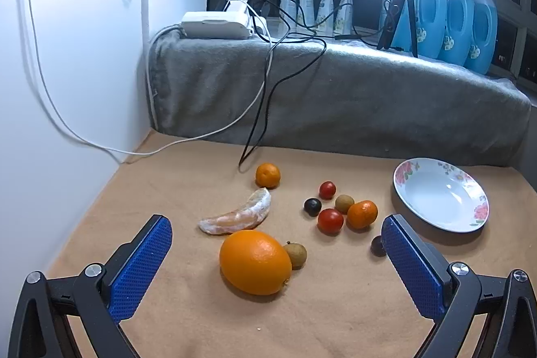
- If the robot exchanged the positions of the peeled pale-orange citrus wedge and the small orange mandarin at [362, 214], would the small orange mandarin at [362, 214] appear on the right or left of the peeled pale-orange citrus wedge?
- left
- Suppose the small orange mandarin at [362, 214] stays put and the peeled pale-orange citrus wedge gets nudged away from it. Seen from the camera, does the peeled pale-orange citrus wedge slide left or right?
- left
